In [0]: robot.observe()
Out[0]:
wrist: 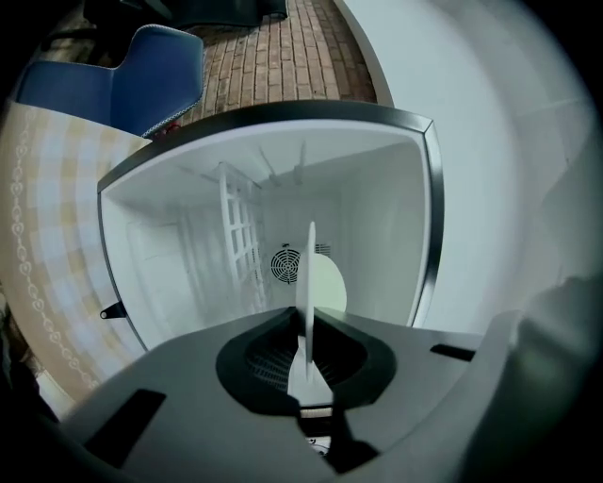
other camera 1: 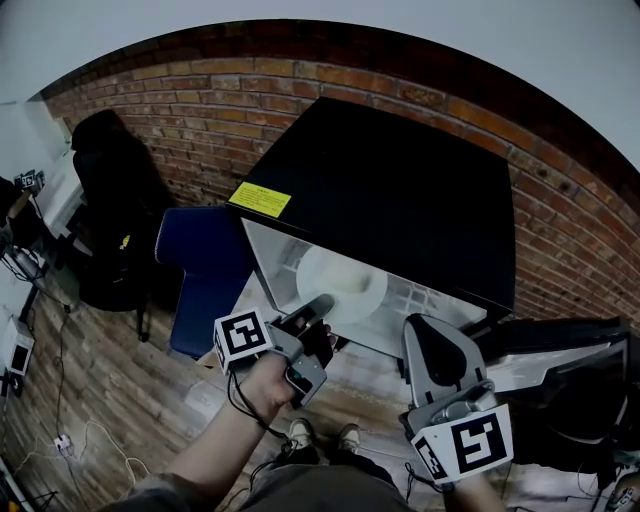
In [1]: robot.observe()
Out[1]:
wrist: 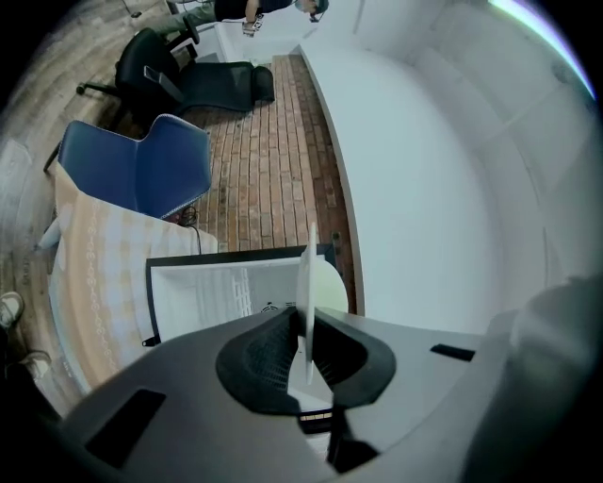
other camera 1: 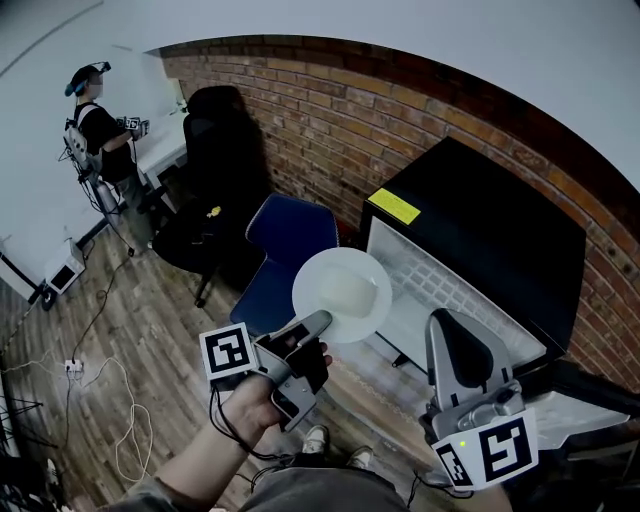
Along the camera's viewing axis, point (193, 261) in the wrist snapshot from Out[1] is 0.260 metres out.
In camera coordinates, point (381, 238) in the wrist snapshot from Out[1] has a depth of 0.568 metres.
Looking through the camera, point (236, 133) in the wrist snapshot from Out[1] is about 0.772 metres away.
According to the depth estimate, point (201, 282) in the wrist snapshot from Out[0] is 0.318 metres from the camera.
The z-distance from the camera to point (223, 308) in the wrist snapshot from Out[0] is 0.330 metres.
